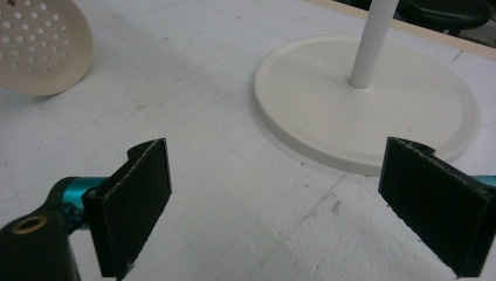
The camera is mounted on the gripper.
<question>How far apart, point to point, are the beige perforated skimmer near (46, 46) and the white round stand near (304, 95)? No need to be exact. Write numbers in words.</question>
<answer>Twenty-seven centimetres</answer>
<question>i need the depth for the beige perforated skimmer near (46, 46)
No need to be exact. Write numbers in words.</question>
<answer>Twenty-six centimetres</answer>
